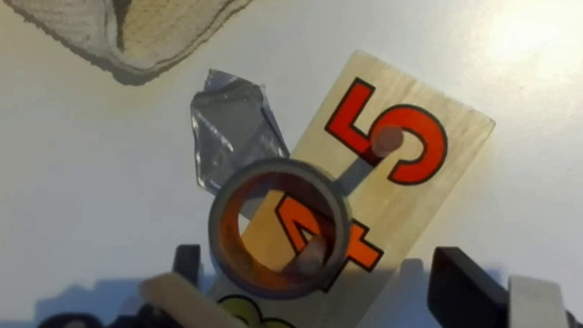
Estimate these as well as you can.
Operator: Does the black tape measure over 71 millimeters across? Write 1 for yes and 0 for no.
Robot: 0
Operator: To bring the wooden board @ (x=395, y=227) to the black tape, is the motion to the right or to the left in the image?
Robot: left
